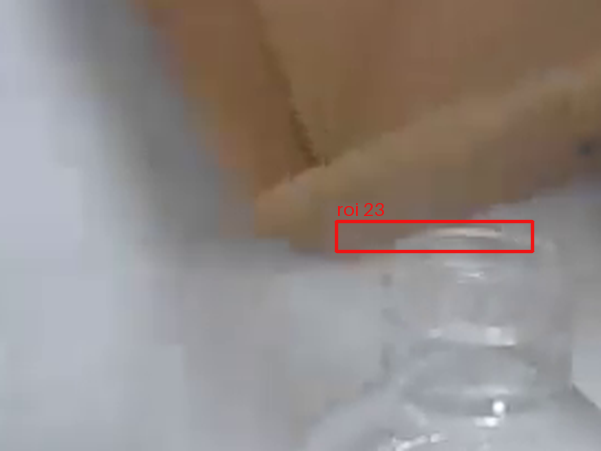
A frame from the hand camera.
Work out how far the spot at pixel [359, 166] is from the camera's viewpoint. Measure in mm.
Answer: 163
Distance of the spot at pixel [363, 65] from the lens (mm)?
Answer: 195
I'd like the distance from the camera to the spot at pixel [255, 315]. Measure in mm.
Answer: 194
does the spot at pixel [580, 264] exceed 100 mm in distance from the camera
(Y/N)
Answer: Y.
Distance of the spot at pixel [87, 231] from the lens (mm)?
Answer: 206
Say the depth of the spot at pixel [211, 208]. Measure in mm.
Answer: 198
